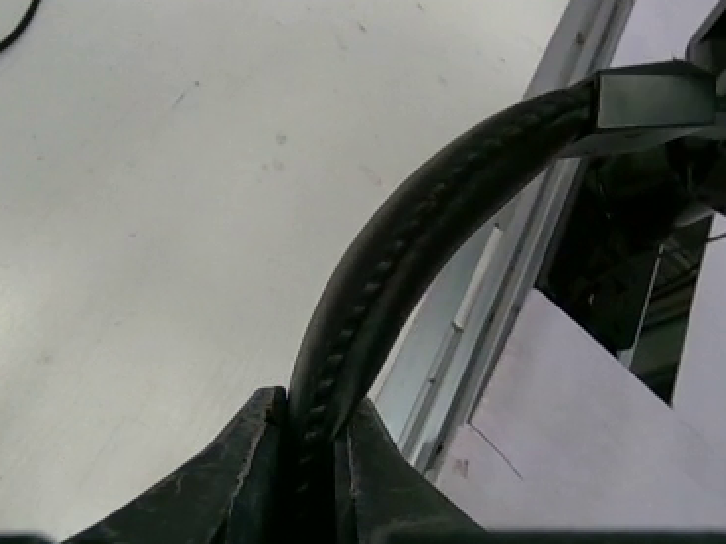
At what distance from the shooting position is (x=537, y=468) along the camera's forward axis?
0.397 m

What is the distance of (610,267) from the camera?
47.5 cm

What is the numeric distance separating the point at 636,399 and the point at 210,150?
0.914 feet

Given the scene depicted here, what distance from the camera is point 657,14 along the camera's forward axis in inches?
24.07

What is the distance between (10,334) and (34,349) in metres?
0.011

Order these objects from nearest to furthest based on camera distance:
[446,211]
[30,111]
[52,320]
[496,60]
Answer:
1. [446,211]
2. [52,320]
3. [30,111]
4. [496,60]

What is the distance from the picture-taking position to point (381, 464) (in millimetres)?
106

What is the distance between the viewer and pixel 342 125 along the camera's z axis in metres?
0.420

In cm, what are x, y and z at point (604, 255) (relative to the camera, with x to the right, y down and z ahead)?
(14.7, -1.0, 47.5)

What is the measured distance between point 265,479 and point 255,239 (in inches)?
10.40

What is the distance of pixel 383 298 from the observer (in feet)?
0.400

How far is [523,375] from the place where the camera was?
415 millimetres

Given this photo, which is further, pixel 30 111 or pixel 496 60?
pixel 496 60

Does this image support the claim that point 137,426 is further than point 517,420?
No

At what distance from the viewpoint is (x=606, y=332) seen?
457mm

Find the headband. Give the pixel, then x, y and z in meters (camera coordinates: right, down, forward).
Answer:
(397,239), at (0.005, -0.005, 0.124)

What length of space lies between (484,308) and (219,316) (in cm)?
15.0

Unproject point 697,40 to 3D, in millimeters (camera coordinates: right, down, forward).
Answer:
(177, -122, 422)
